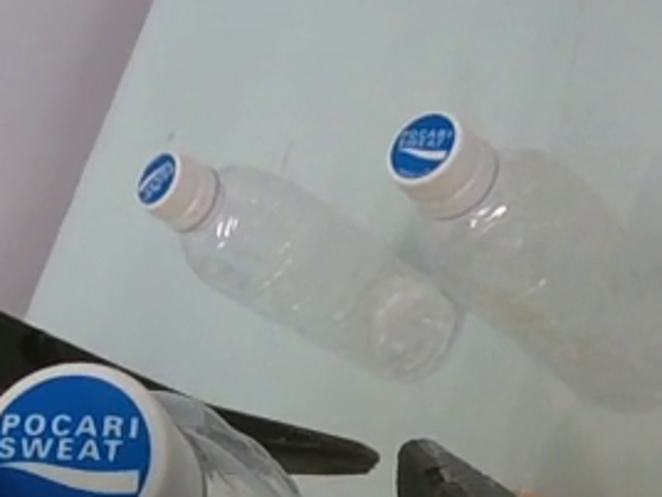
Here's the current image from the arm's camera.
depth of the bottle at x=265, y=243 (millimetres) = 447
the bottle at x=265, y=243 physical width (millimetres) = 61
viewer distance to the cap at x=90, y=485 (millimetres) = 130
